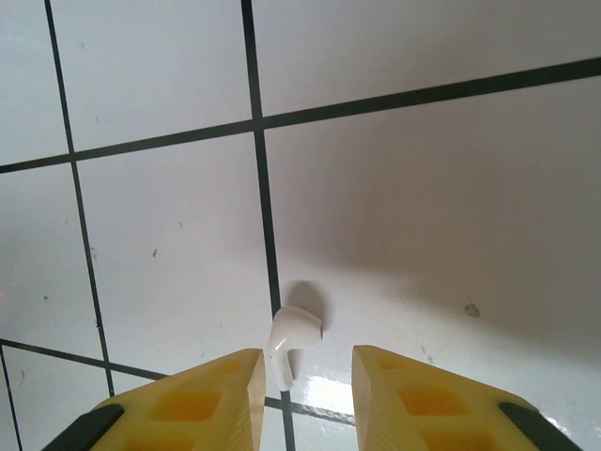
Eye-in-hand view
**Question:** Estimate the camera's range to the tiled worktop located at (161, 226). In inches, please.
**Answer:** ~5.8 inches.

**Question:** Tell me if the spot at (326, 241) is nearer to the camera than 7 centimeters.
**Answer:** No.

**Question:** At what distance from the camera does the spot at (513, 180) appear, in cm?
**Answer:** ~9.2 centimeters.

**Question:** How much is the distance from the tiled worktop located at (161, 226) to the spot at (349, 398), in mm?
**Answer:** ~96 millimeters.

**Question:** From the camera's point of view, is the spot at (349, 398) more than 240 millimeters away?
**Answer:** No.

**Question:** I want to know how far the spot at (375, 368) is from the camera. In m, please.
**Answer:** ~0.076 meters.

